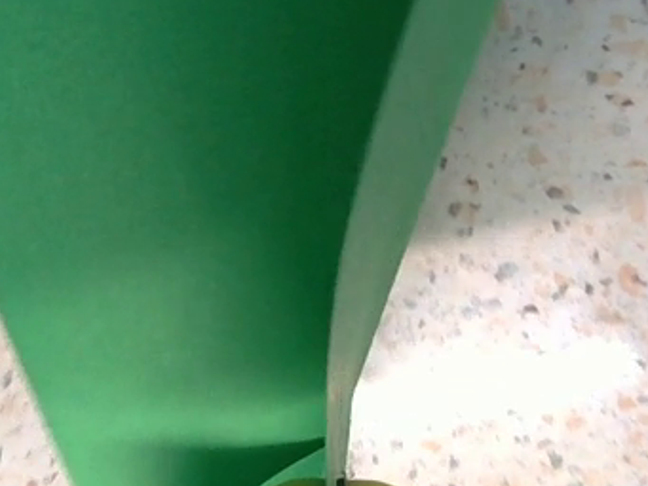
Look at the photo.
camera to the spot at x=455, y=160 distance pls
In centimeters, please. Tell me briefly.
The distance between the lens and the spot at x=455, y=160 is 11.4 centimeters.
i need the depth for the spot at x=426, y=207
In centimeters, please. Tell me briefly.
The distance between the lens and the spot at x=426, y=207 is 11.8 centimeters.
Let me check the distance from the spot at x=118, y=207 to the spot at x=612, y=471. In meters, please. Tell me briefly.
A string stretched from the spot at x=118, y=207 to the spot at x=612, y=471 would measure 0.098 meters.
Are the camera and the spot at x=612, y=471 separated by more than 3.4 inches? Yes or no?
Yes.
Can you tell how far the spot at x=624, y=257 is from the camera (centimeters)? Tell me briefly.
The spot at x=624, y=257 appears at a camera distance of 11.7 centimeters.
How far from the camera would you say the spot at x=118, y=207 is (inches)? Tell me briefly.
The z-distance from the camera to the spot at x=118, y=207 is 4.8 inches.
